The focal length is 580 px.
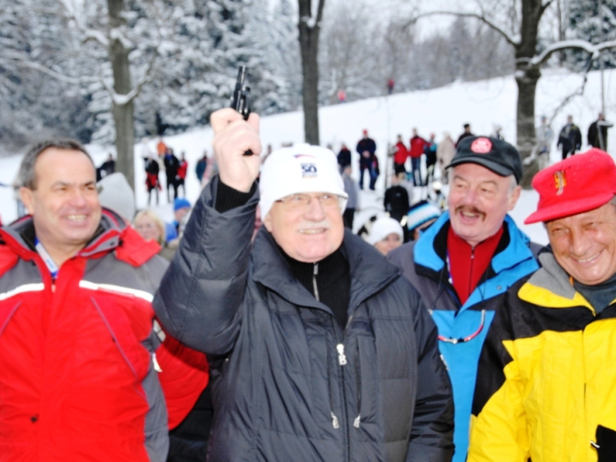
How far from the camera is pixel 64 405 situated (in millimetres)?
2251

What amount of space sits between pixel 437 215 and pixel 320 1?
11.5m

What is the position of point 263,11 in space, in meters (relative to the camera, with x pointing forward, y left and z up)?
(47.59, 3.67, 17.88)

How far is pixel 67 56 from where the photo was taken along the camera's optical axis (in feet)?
50.0

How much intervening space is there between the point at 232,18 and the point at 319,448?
37.7 metres

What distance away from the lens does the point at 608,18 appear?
9134 mm

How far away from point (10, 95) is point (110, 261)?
40.1 metres

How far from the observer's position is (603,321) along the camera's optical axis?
2.05 meters

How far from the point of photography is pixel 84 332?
232 centimetres

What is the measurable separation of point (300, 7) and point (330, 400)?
14758 millimetres

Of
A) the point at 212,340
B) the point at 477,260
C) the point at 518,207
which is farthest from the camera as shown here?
the point at 518,207

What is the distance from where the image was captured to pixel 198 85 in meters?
35.8

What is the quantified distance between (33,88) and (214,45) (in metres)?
11.2

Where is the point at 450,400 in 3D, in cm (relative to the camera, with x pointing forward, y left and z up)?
(221, -54, -64)

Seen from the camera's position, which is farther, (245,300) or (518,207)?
(518,207)

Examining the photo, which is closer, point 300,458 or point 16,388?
point 300,458

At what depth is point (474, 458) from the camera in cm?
227

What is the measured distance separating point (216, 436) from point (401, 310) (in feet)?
2.58

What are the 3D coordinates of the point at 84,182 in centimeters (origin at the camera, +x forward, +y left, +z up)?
(255, 98, 21)

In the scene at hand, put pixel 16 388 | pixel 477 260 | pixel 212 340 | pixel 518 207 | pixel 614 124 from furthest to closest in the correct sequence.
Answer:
pixel 518 207 → pixel 614 124 → pixel 477 260 → pixel 16 388 → pixel 212 340

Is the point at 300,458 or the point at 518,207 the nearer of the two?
the point at 300,458

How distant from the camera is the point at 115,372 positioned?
2325mm

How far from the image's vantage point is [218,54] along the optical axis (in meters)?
35.5
